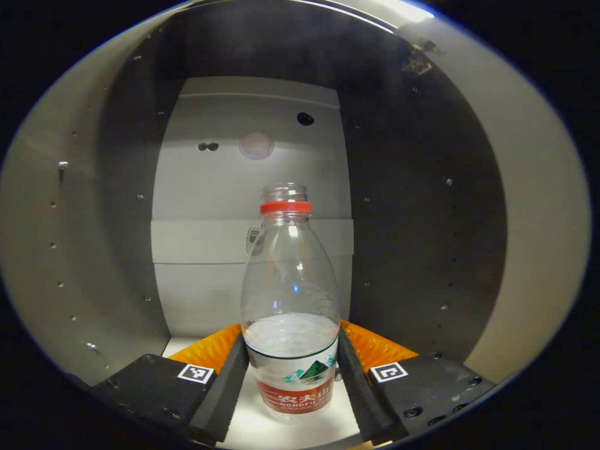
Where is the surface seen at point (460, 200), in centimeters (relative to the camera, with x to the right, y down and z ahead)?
(17.2, -3.0, 16.2)

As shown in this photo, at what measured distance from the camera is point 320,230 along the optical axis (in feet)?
1.153

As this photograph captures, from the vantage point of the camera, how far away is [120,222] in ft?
0.536

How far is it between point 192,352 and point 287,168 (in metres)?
0.329

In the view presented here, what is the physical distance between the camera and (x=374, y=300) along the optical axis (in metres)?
0.302

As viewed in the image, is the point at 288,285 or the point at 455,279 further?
the point at 455,279

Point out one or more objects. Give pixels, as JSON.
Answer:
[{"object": "clear plastic bottle", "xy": [290, 294]}]

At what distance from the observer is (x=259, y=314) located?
0.094 meters

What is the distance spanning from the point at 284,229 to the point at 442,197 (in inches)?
7.62

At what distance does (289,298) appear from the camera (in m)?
0.093

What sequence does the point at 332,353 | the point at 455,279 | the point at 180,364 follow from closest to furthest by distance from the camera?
the point at 180,364 < the point at 332,353 < the point at 455,279

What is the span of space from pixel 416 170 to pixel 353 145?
0.170 metres

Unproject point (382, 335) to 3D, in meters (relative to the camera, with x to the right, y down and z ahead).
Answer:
(0.143, 0.210, 0.268)

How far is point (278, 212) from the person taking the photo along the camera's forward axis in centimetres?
10.9

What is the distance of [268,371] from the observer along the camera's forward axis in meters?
0.087

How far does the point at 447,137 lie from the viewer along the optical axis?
0.161 metres

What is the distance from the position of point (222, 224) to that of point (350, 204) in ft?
0.778

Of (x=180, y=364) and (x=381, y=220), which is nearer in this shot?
(x=180, y=364)
